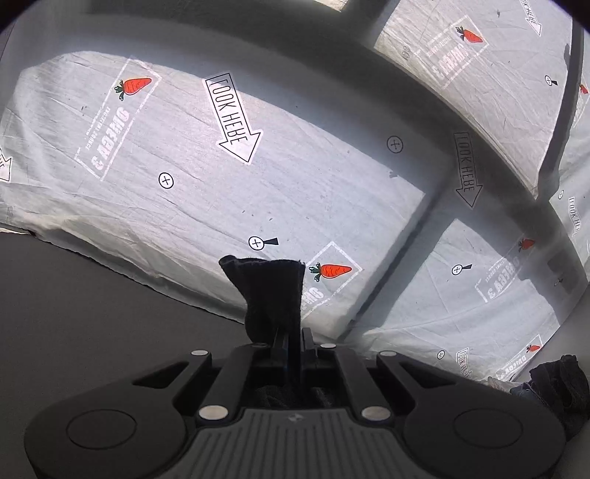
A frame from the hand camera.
What's the z-distance of pixel column 228, row 238 from the camera? Measure in inches. Digits only.

18.2

Distance of pixel column 459, row 328 from camera < 43 inches?

yes

Work out how far pixel column 459, row 328 is from pixel column 103, row 208. Measure in inches. Digits only.

33.3

What's the as-the-crow-flies distance from pixel column 307, row 60 to pixel column 228, row 238? Measure in inches. Digits only.

12.5

Of the two, pixel column 152, row 335 and pixel column 184, row 199, which one is farther back?

pixel column 184, row 199

Estimate depth: pixel column 103, row 208. Measure in inches. Digits only.

16.2

need distance pixel column 466, row 75 to pixel column 184, row 199
Measure in inches. Digits only.

22.0

does pixel column 307, row 60 sit further than 19 inches away from the lens

no

